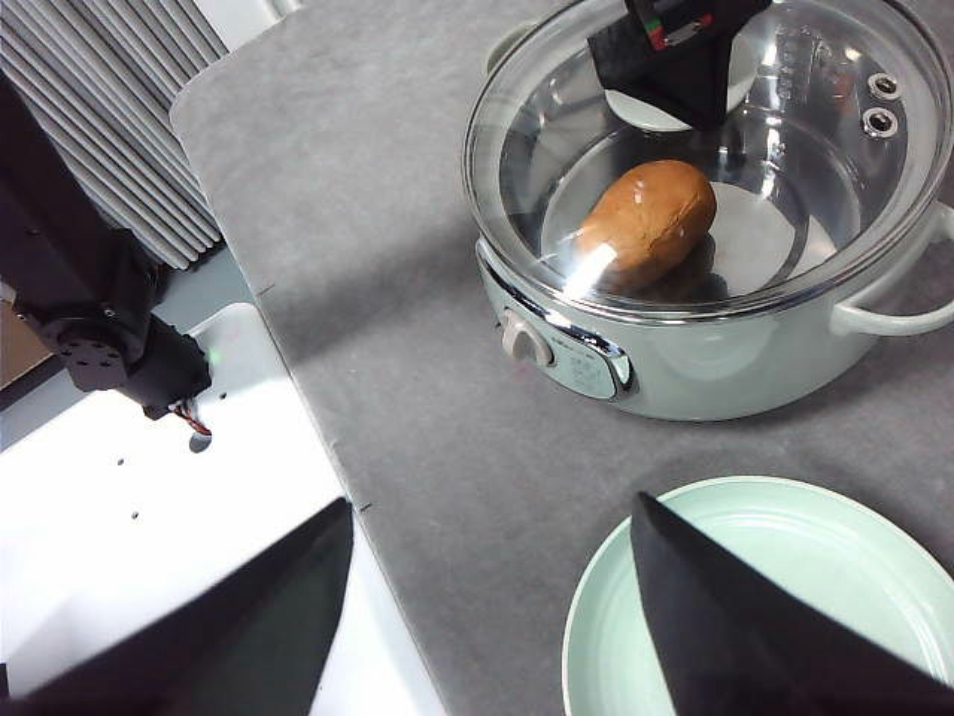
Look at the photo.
To make the centring error on the green plate at (810, 537) worse, should the camera be rotated right or left?
Answer: Left
To move the potato farther from the frame's centre, would a left or right pan of the camera help?
Answer: Left
Someone facing the camera is told to glance toward the green plate at (810, 537). With 12 o'clock straight ahead, should they glance nearer 9 o'clock or 3 o'clock?
Answer: 9 o'clock
